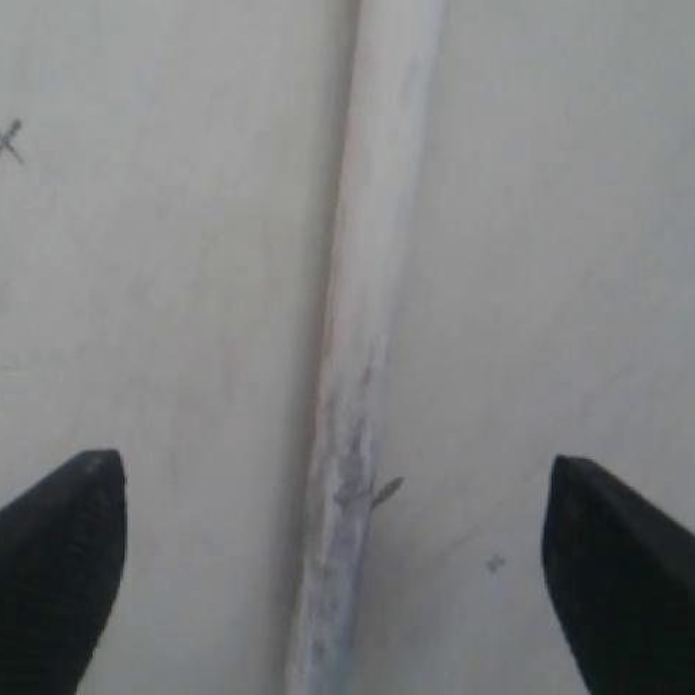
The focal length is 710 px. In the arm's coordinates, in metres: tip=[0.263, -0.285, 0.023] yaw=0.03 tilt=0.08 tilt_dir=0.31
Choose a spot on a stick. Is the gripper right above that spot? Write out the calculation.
Stick: pixel (396, 36)
Going straight down, the gripper lands at: (337, 438)
Error right in the picture ≈ 0.011 m
Error up in the picture ≈ 0.074 m
Picture right, in the arm's axes = (cos(yaw), sin(yaw)) = (cos(0.03), sin(0.03)) = (1.000, 0.030)
Picture up, in the arm's axes = (-sin(yaw), cos(yaw)) = (-0.030, 1.000)
Move = error right × picture right + error up × picture up = 0.011 × (1.000, 0.030) + 0.074 × (-0.030, 1.000) = (0.009, 0.074) m
Target = tip + move = (0.263, -0.285) + (0.009, 0.074) = (0.272, -0.211) m
Distance to move = √(0.009² + 0.074²) = 0.075 m
Lined up (within 0.02 m)? 0.075 ≥ 0.02, so no
